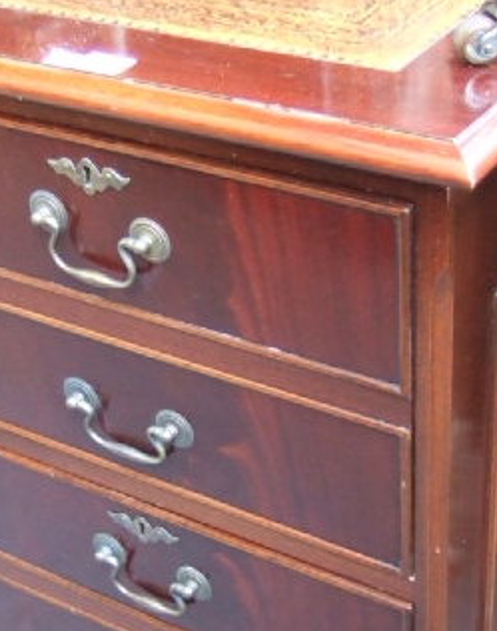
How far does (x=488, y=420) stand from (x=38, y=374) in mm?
300

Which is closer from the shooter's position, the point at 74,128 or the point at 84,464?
the point at 74,128

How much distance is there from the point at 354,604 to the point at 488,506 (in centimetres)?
10

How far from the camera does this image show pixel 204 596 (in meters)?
0.88

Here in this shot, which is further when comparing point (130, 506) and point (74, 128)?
point (130, 506)

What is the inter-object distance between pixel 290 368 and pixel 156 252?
0.10 metres

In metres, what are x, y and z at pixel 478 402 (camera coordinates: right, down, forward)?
(0.13, 0.05, 0.74)

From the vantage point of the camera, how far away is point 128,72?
28.0 inches

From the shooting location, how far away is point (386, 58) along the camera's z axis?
0.70m

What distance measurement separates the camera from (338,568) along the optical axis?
0.80m

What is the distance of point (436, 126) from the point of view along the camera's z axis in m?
0.63

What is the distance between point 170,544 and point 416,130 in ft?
1.24

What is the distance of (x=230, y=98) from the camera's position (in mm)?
674

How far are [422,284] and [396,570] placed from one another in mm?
199

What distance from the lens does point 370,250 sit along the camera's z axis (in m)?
0.67

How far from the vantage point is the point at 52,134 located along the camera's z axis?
2.47ft

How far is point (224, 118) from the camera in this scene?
2.18ft

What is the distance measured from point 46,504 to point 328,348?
321 mm

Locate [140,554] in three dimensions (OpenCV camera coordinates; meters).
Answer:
(-0.08, 0.17, 0.91)

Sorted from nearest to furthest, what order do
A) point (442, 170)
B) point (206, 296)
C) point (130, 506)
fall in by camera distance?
point (442, 170), point (206, 296), point (130, 506)

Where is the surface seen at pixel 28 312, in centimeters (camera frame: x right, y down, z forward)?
(-14, 0, 84)

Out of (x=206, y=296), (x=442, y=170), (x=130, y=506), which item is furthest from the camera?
(x=130, y=506)

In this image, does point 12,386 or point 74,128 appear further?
point 12,386
